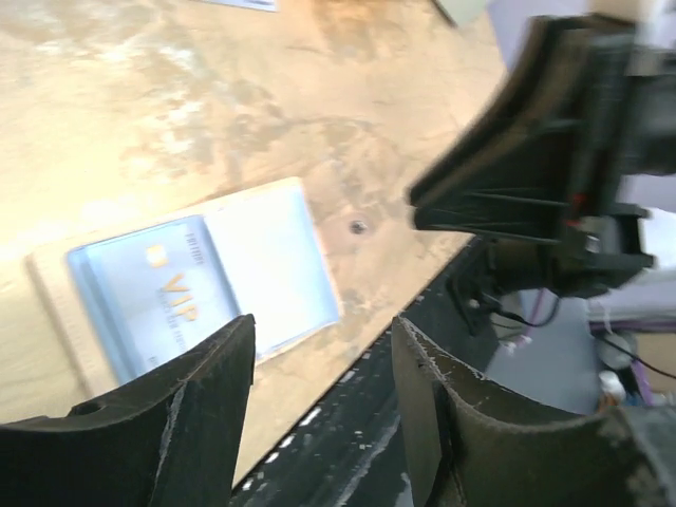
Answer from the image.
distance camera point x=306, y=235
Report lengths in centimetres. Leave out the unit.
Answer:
28.0
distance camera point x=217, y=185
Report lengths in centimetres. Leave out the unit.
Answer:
25.5
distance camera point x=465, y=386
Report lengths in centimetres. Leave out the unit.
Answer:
8.4
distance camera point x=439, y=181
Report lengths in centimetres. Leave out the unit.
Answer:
24.0
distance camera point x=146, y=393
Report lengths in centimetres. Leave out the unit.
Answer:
7.9
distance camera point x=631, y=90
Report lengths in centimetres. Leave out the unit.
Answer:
18.0
